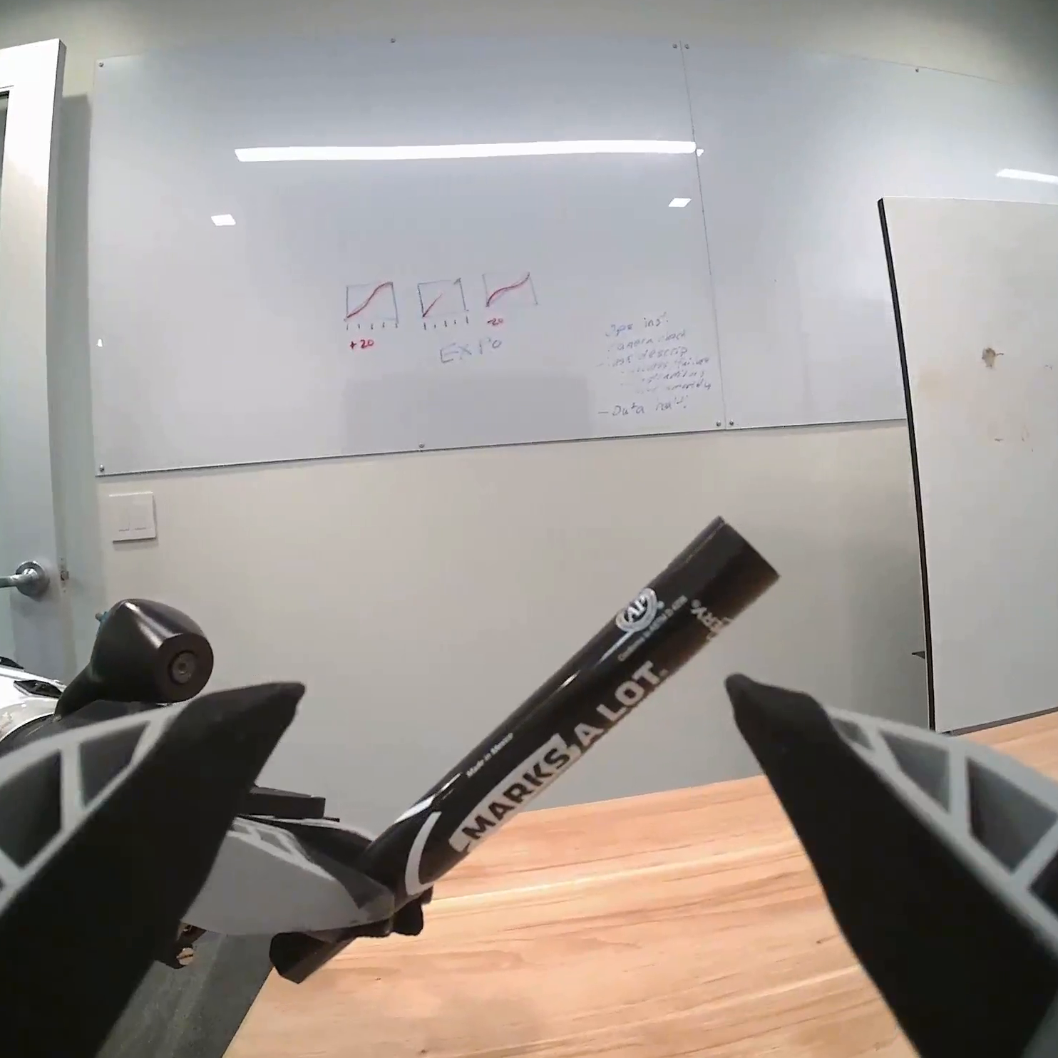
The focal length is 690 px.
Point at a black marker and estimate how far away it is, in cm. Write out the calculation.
Position in the image: (719, 572)
Edges: (538, 688), (591, 745)
Size in pixels = √((591 - 538)² + (745 - 688)²) = 78 px
Real size ≈ 1.7 cm
Distance = focal length · real size / size in pixels = 690 · 1.7 / 78 = 15.0 cm
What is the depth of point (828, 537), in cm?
201.9
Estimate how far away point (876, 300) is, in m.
2.061
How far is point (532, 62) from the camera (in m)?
1.954
